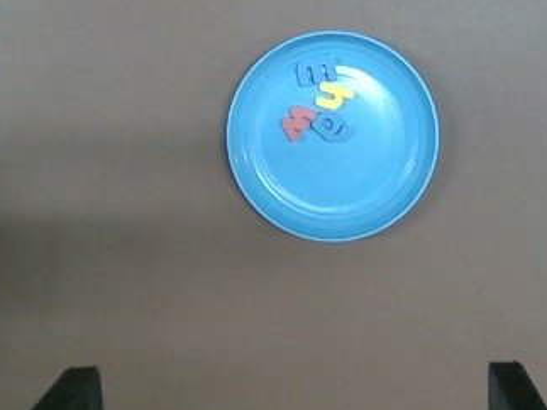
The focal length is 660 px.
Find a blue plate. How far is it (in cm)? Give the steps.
Position in the image: (331, 119)
Edges: (227, 137), (437, 137)
Span in pixels = 437 − 227 = 210 px
Actual span ≈ 19.6 cm
Depth = focal length × actual span / span in pixels = 660 × 19.6 / 210 = 61.6 cm
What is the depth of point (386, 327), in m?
0.652
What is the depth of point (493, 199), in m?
0.636
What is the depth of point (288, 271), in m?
0.649
